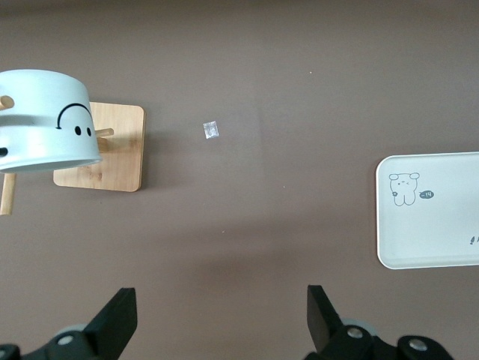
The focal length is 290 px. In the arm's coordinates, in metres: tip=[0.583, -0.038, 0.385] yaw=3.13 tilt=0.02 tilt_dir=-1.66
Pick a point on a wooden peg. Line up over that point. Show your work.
Wooden peg: at (10, 178)
Spot straight below the gripper: (236, 201)
Error right in the image: about -0.242 m
Error up in the image: about 0.063 m
Image right, in the arm's axes = (cos(yaw), sin(yaw)) = (cos(3.13), sin(3.13)) = (-1.000, 0.012)
Image up, in the arm's axes = (-sin(yaw), cos(yaw)) = (-0.012, -1.000)
Move = error right * image right + error up * image up = -0.242 * (-1.000, 0.012) + 0.063 * (-0.012, -1.000) = (0.241, -0.066) m
Goal = tip + move = (0.583, -0.038) + (0.241, -0.066) = (0.824, -0.104) m
Length of the move = sqrt(0.241^2 + (-0.066)^2) = 0.250 m
Lined up already (within 0.02 m)? 0.250 >= 0.02, so no
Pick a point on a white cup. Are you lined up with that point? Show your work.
White cup: at (47, 131)
Spot straight below the gripper: (236, 201)
Error right in the image: about -0.168 m
Error up in the image: about 0.107 m
Image right, in the arm's axes = (cos(yaw), sin(yaw)) = (cos(3.13), sin(3.13)) = (-1.000, 0.012)
Image up, in the arm's axes = (-sin(yaw), cos(yaw)) = (-0.012, -1.000)
Move = error right * image right + error up * image up = -0.168 * (-1.000, 0.012) + 0.107 * (-0.012, -1.000) = (0.167, -0.109) m
Goal = tip + move = (0.583, -0.038) + (0.167, -0.109) = (0.750, -0.147) m
Length of the move = sqrt(0.167^2 + (-0.109)^2) = 0.199 m
Lined up (within 0.02 m)? 0.199 >= 0.02, so no
